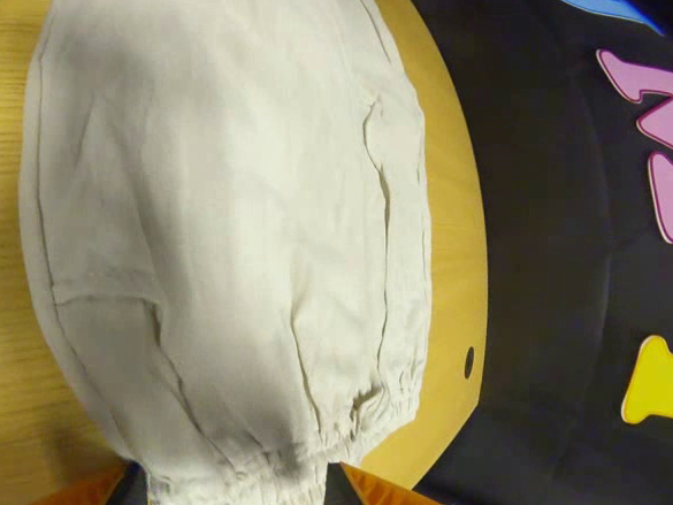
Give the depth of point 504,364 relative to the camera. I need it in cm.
Maybe 60.6 centimetres.
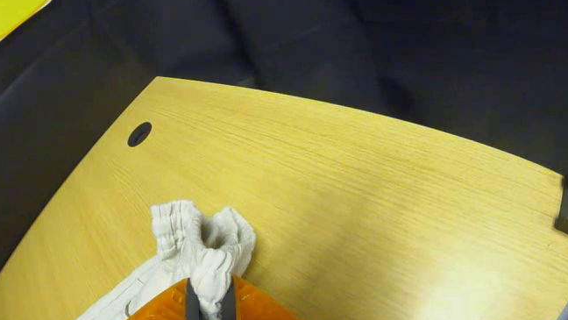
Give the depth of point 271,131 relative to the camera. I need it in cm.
Maybe 29.6 centimetres.
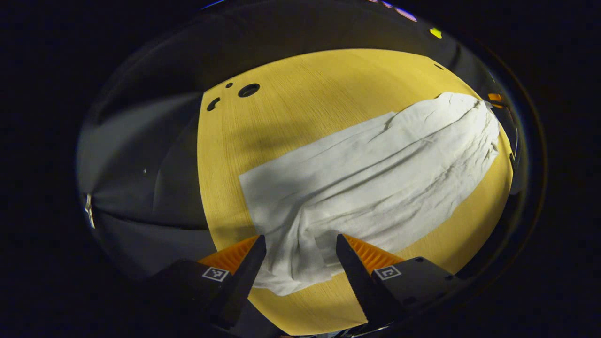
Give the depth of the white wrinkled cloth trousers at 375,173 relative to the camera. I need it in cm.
Maybe 18.2 centimetres.
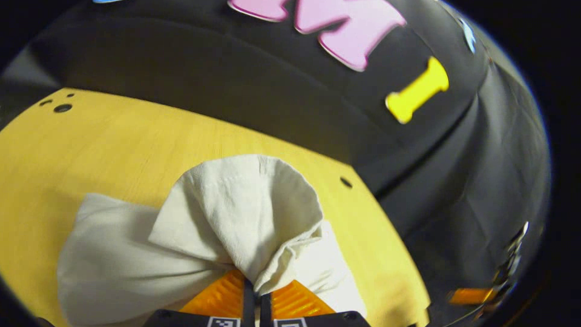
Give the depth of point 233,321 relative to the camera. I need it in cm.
Maybe 5.2 centimetres.
